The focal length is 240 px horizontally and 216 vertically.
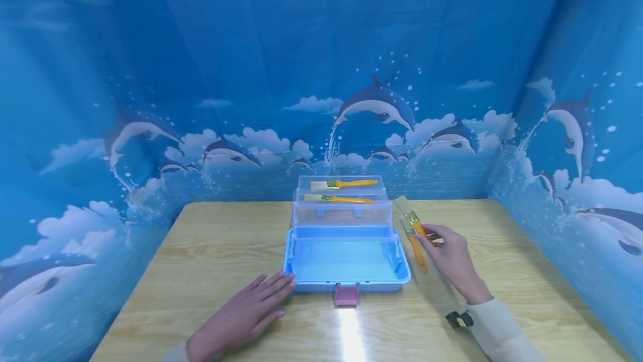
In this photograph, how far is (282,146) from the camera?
62.4 centimetres

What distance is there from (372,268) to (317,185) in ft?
0.888

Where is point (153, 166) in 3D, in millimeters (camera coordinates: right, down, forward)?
(-441, -43, 624)

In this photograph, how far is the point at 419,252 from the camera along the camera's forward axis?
24.14 inches

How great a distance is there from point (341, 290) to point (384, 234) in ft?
0.635

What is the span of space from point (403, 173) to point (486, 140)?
22.6 cm

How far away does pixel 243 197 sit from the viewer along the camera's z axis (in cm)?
75.6

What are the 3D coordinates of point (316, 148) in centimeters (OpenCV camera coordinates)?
(-1.6, -9.8, 63.7)

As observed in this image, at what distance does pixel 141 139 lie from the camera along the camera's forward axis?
0.573m

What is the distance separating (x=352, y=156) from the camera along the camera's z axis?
65.3 centimetres

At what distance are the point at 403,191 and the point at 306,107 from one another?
0.410 meters

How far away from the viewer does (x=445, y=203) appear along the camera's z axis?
770mm

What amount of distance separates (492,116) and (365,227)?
0.431 m

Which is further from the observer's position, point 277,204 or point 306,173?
point 277,204

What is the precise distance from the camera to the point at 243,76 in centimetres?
50.8

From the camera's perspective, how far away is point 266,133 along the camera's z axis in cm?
59.9

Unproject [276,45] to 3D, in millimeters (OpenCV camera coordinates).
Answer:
(-91, -299, 472)

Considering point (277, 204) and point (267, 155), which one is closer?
point (267, 155)

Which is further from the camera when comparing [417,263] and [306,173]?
[306,173]

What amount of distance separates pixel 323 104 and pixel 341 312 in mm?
508

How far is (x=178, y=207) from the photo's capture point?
0.729 meters
